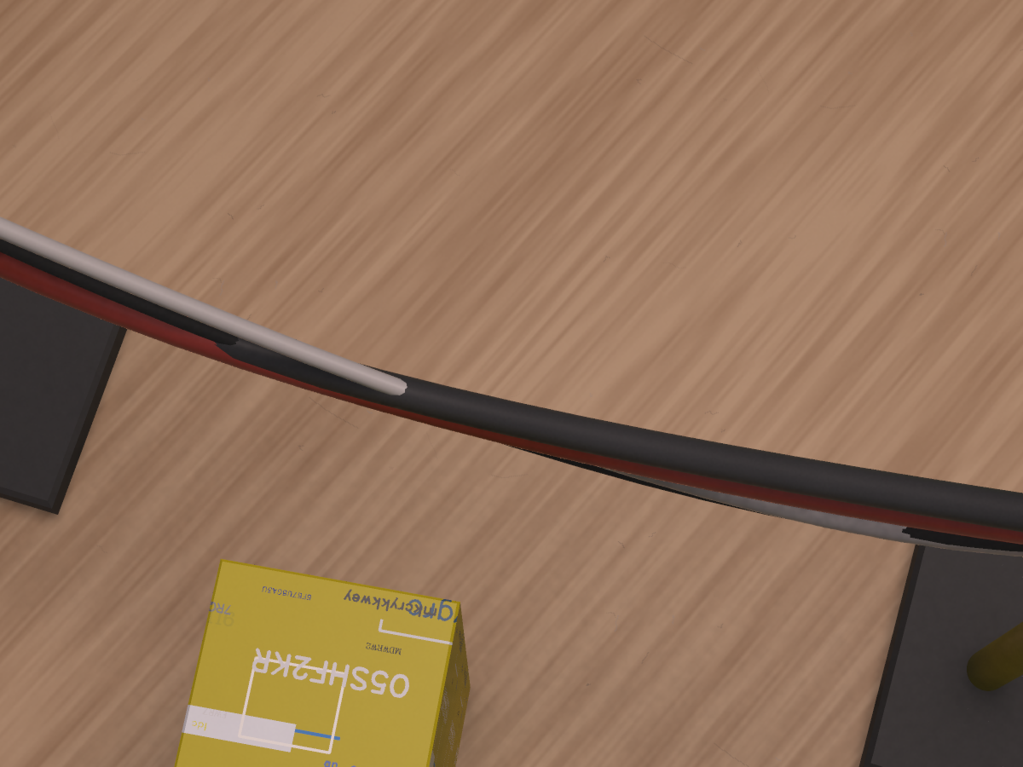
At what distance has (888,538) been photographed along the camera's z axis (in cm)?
59.6

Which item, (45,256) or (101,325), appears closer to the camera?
(45,256)

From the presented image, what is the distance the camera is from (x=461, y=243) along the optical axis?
0.804 meters

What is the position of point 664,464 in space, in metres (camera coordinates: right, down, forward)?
(0.044, 0.023, 0.584)

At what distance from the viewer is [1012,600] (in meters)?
0.750

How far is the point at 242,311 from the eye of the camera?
79.6cm

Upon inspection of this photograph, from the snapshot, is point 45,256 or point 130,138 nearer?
point 45,256

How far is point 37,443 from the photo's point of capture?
76.5 cm

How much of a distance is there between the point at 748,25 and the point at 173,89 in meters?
0.235

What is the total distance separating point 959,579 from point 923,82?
0.679ft

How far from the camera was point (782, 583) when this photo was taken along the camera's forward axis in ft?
2.516

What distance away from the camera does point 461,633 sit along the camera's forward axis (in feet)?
2.025

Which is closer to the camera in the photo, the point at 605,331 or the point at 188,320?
the point at 188,320

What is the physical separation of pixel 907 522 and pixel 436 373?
26.9 cm

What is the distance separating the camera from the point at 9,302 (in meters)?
0.780

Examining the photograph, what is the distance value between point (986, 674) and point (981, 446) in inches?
3.98

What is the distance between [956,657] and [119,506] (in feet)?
1.042

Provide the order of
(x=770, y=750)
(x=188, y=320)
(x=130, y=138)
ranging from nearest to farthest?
(x=188, y=320) → (x=770, y=750) → (x=130, y=138)

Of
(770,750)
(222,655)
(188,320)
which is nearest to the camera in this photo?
(222,655)

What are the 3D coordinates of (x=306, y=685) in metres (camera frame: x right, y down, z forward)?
(-0.057, 0.085, 0.570)

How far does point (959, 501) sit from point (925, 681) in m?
0.216

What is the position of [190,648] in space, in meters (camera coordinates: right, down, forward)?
(-0.120, 0.099, 0.759)

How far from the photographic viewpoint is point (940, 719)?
738 mm
